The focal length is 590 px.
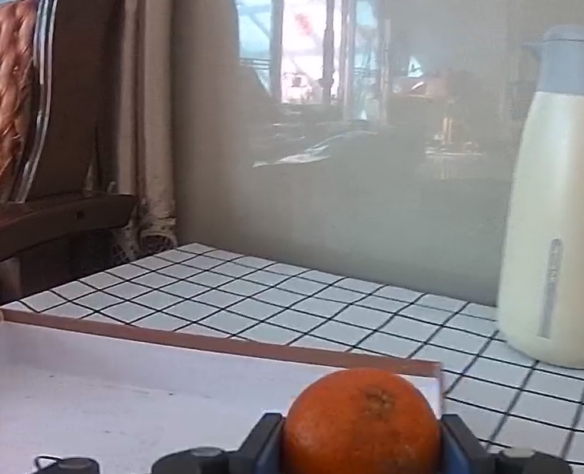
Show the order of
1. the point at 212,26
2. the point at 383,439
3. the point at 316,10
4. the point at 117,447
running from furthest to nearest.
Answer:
the point at 212,26 > the point at 316,10 > the point at 117,447 > the point at 383,439

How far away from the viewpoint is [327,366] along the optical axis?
37.4 cm

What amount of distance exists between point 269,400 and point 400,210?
342mm

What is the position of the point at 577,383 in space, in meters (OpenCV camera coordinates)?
(0.220, 0.112, 0.415)

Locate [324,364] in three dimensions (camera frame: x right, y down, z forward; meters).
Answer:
(0.020, 0.081, 0.374)

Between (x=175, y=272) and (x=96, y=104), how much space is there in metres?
0.278

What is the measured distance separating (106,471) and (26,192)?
0.497 metres

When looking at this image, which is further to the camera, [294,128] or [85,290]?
[294,128]

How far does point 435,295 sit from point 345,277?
0.351 ft

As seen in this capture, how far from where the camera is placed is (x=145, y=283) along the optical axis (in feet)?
2.121

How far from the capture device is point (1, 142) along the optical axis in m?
0.725

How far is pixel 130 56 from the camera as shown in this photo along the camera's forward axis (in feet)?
2.587

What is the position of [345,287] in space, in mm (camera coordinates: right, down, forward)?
(57, 54, 636)

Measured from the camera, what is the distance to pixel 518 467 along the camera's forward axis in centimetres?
9.0

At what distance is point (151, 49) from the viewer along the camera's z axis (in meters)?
0.781

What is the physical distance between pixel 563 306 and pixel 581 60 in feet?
0.634

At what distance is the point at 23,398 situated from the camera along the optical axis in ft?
1.269

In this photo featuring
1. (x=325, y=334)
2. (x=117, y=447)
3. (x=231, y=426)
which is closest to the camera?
(x=117, y=447)

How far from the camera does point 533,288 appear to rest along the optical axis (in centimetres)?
44.7

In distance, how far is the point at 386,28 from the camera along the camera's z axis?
0.638m

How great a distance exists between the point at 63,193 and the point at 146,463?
0.521m

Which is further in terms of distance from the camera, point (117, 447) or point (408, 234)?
point (408, 234)

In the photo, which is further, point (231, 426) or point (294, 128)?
point (294, 128)
